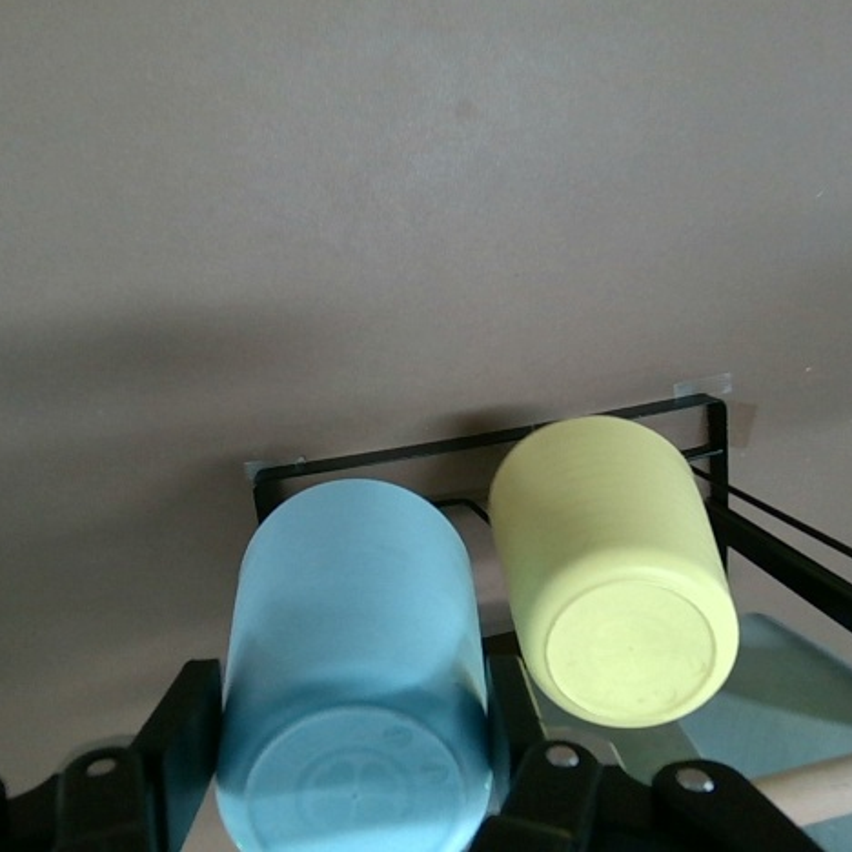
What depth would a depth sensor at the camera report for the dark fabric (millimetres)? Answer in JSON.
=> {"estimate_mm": null}
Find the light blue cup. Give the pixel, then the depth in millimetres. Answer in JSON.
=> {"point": [354, 678], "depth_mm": 135}
